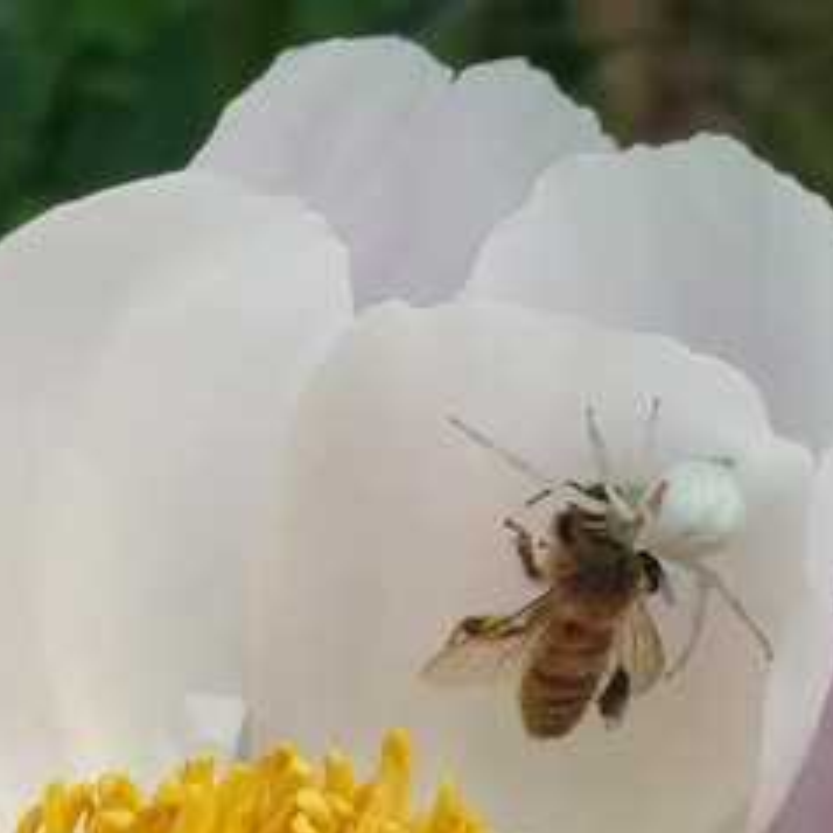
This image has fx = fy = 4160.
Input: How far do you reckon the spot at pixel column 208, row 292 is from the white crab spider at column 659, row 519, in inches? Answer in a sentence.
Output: The spot at pixel column 208, row 292 and the white crab spider at column 659, row 519 sit about 1.1 inches from each other.
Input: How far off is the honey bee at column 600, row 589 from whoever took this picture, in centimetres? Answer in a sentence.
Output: The estimated depth of the honey bee at column 600, row 589 from the camera is 22.5 centimetres.
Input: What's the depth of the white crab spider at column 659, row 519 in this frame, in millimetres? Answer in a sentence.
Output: The white crab spider at column 659, row 519 is at a depth of 219 millimetres.
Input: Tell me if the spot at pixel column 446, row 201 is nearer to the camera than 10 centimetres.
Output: no
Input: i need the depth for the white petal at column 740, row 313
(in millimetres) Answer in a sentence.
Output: The white petal at column 740, row 313 sits 220 millimetres from the camera.
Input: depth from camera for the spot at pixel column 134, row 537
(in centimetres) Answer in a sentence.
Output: The range from the camera to the spot at pixel column 134, row 537 is 23.6 centimetres.
